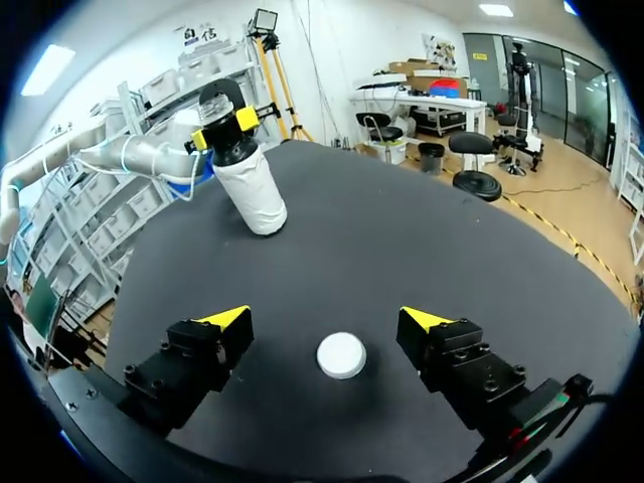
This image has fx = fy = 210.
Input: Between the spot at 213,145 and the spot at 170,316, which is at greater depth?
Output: The spot at 170,316 is further away.
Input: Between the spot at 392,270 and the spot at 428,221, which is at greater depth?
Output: The spot at 428,221 is further away.
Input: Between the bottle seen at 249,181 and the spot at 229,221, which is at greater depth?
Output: The spot at 229,221 is further away.
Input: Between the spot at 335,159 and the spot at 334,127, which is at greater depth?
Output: The spot at 334,127 is further away.
